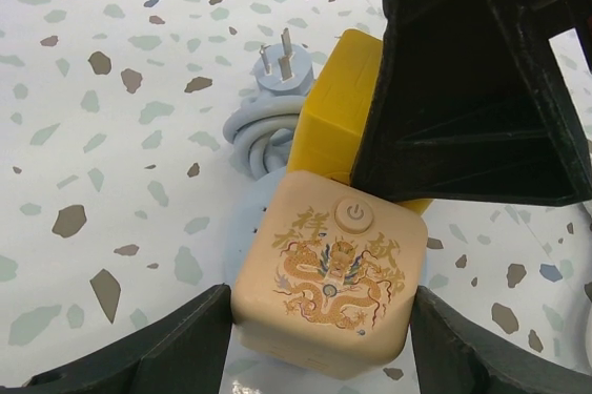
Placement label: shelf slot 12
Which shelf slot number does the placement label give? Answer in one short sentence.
The label gives shelf slot 12.

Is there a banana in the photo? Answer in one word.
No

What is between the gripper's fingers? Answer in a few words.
A peach rounded cube-shaped object

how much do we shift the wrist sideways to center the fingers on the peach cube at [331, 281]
right 0.5 centimetres

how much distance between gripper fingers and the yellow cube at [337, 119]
6.2 centimetres

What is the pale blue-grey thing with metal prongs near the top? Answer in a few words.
A power plug

